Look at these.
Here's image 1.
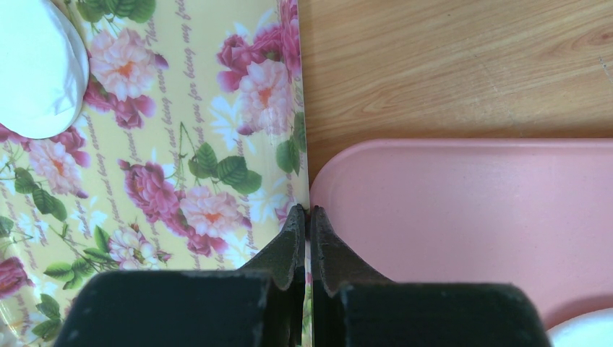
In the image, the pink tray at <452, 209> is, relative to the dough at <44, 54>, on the right.
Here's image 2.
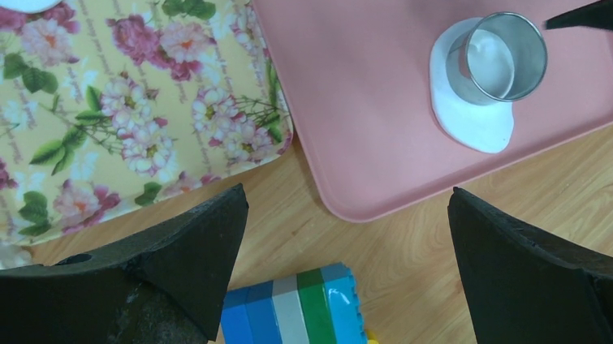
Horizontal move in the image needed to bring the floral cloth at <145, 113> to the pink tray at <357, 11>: right.
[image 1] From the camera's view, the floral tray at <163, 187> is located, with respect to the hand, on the left.
